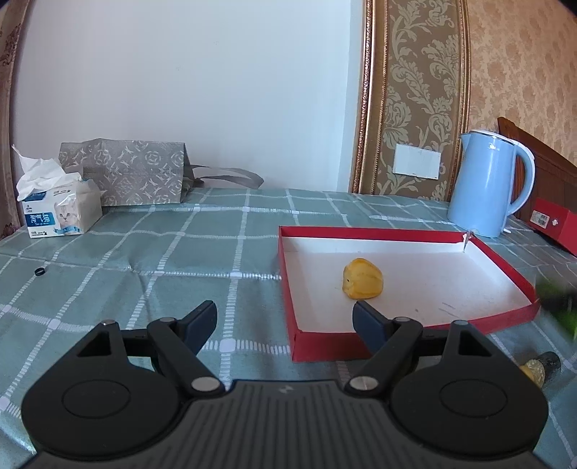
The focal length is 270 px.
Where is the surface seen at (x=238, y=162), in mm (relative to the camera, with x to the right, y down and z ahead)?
(-138, -229, 764)

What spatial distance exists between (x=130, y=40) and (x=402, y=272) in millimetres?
935

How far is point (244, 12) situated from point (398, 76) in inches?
19.20

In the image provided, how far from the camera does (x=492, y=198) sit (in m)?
0.46

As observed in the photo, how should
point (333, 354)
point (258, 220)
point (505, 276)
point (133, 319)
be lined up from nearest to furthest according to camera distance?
point (333, 354) → point (133, 319) → point (505, 276) → point (258, 220)

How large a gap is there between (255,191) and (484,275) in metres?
0.49

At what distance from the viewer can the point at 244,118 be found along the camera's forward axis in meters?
0.71

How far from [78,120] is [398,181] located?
3.434 ft

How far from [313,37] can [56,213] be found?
2.557ft

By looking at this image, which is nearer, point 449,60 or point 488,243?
point 488,243

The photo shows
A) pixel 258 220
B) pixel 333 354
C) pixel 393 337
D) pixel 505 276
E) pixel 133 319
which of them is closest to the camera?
pixel 393 337

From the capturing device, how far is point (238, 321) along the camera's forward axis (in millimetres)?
225

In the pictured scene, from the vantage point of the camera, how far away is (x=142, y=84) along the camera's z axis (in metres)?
0.62

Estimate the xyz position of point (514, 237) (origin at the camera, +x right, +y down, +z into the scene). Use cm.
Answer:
(57.8, -0.7, 49.6)

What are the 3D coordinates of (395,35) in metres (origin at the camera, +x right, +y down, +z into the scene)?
(0.316, -0.592, 0.561)

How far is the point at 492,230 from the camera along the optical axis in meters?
0.48

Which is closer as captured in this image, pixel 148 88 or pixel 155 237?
pixel 155 237

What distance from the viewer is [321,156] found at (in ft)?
2.57

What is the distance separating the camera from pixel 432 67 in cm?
60.8

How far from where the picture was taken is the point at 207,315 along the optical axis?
125 mm

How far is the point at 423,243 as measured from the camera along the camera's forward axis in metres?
0.37

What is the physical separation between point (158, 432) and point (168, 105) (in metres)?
0.82

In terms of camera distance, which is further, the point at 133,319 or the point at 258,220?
the point at 258,220
